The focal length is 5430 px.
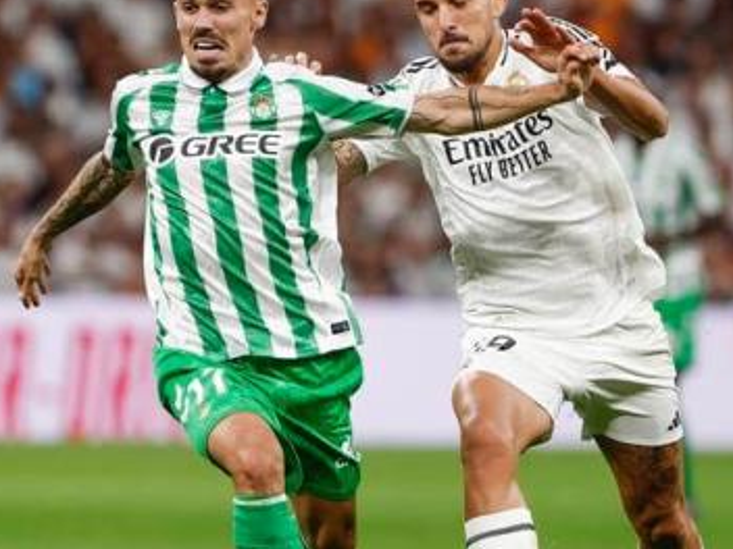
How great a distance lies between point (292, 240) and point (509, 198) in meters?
0.70

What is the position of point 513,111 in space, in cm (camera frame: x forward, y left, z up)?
(1644, -44, 49)

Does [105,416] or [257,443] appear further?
[105,416]

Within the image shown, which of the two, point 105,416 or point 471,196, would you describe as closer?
point 471,196

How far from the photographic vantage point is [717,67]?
5475 centimetres

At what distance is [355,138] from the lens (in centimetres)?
1735

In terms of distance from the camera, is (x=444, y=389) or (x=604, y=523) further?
(x=444, y=389)

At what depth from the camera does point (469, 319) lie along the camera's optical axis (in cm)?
1747

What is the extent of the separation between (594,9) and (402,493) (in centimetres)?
1902

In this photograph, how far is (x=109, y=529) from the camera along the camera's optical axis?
31894 millimetres

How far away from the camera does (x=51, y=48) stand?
51.7 meters

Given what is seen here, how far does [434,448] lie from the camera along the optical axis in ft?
156

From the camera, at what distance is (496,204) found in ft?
56.6

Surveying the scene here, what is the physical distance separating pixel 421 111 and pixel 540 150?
0.59 metres

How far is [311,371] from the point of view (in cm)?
1734

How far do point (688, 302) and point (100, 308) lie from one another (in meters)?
12.3

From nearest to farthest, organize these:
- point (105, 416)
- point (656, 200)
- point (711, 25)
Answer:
point (656, 200) < point (105, 416) < point (711, 25)

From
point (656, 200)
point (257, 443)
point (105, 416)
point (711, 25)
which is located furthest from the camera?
point (711, 25)

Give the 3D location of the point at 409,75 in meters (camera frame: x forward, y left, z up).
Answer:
(17.61, -0.14, 0.64)

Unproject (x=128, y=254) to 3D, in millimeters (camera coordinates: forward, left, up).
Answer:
(49250, 2165, 180)

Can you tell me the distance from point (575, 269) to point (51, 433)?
95.3ft

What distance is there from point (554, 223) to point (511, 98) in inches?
32.4

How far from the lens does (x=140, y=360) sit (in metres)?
46.2
